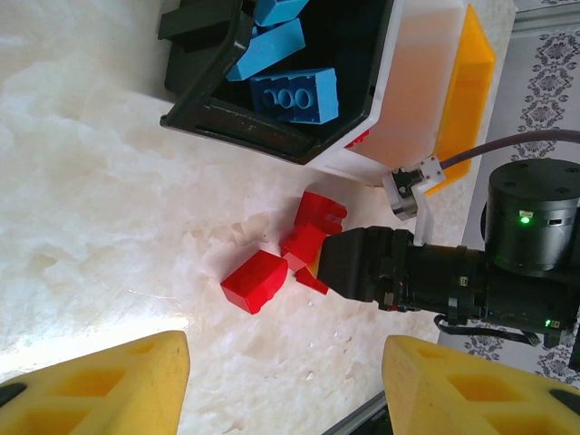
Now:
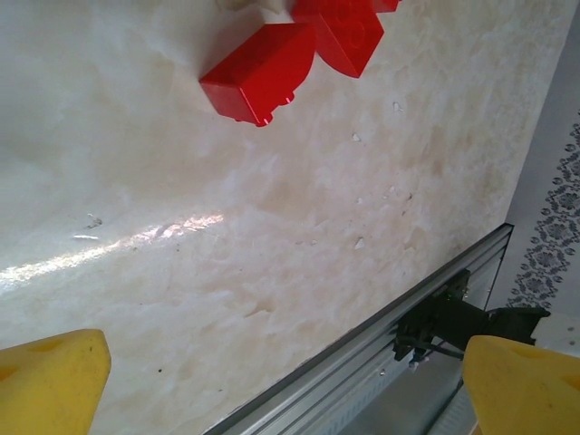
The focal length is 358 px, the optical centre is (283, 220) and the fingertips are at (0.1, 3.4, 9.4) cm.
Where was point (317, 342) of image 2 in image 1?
out of view
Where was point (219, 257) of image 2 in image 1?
[213, 388]
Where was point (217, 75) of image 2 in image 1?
[231, 283]
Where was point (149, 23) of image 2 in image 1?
[201, 259]
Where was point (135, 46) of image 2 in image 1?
[192, 272]
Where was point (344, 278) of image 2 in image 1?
[297, 404]
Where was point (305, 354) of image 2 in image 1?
out of view
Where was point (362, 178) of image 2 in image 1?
[313, 328]
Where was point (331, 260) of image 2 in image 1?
[288, 389]
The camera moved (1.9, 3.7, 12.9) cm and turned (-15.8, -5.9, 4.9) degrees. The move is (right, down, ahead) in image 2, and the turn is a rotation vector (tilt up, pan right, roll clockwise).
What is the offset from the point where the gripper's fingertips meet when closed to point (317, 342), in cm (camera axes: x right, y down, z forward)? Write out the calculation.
In image 1: out of view, so can't triangulate
Estimated depth ≈ 32.0 cm
Right of the camera = (x - centre x) · depth / focal length = (317 - 283) · 32.0 / 358 = 3.0 cm
Down from the camera = (y - centre y) · depth / focal length = (342 - 220) · 32.0 / 358 = 10.9 cm
From the fingertips = (right, down, depth) - fingertips = (3.0, 10.9, 32.0) - (0.1, 3.4, 9.4) = (2.9, 7.5, 22.6) cm
Between the fingers? no
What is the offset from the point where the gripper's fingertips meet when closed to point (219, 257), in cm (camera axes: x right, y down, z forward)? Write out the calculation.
In image 1: (213, 388)
Lens distortion: small
Corrected for the turn = (213, 388) rotated by (15.8, 5.9, -4.9) degrees = (264, 281)
Shift in x = 264 - 219 = 45 px
Pixels from centre = 264 - 283 = -19 px
Depth = (focal length · move right - pixels from centre · move ahead) / shift = (358 · 1.9 - (-19) · 12.9) / 45 = (680.2 - (-245.1)) / 45 = 925.3 / 45 = 20.6 cm
Right of the camera = (x - centre x) · depth / focal length = (219 - 283) · 20.6 / 358 = -3.7 cm
Down from the camera = (y - centre y) · depth / focal length = (257 - 220) · 20.6 / 358 = 2.1 cm
From the fingertips = (right, down, depth) - fingertips = (-3.7, 2.1, 20.6) - (0.1, 3.4, 9.4) = (-3.8, -1.3, 11.2) cm
Between the fingers? no
